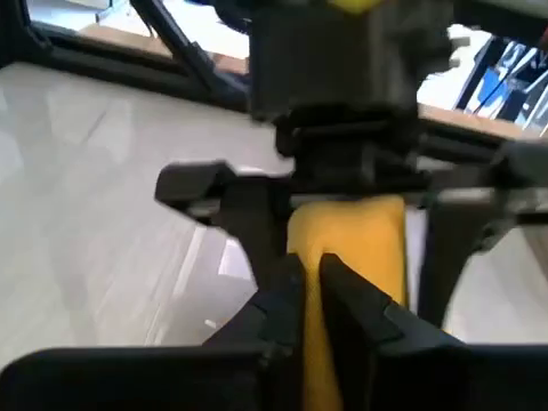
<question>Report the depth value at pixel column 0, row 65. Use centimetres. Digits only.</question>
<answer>40.9</answer>
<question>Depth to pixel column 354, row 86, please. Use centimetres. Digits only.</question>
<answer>10.1</answer>
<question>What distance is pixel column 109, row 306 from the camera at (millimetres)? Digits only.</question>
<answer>215</answer>
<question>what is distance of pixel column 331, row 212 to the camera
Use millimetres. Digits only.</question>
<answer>117</answer>
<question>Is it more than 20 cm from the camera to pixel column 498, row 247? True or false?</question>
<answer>true</answer>
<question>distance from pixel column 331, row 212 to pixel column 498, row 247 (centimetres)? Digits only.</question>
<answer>29.4</answer>
